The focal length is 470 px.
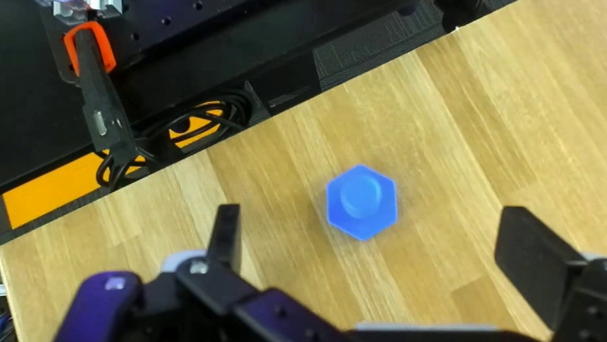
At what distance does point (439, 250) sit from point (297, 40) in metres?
0.174

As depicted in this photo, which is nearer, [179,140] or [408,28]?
[179,140]

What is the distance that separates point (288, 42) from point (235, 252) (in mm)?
237

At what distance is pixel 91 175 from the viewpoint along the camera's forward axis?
119.6 cm

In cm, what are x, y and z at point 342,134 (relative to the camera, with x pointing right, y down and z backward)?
(2.7, -2.5, -33.0)

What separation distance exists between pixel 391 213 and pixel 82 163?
1.105 meters

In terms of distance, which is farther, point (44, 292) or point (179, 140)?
point (179, 140)

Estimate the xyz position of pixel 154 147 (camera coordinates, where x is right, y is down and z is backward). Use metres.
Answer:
(-0.117, -0.019, -0.366)

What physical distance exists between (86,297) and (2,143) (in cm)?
31.7

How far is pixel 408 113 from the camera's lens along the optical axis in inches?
12.86

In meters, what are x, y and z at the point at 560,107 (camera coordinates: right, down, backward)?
(0.167, -0.041, -0.314)

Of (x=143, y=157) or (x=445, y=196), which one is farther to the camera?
(x=143, y=157)

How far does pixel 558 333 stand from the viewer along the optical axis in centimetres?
8.9

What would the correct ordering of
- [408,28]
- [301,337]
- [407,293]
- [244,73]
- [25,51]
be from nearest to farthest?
[301,337], [407,293], [244,73], [25,51], [408,28]

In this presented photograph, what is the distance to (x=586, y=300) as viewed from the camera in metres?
0.099

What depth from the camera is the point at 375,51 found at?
3.747 ft

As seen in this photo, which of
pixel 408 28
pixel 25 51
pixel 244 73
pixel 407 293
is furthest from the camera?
pixel 408 28

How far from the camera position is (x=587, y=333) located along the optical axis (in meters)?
0.089

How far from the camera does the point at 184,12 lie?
336mm

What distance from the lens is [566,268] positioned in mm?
128

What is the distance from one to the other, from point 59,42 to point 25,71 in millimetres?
42

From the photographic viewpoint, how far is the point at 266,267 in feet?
1.063

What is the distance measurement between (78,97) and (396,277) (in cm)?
26.5
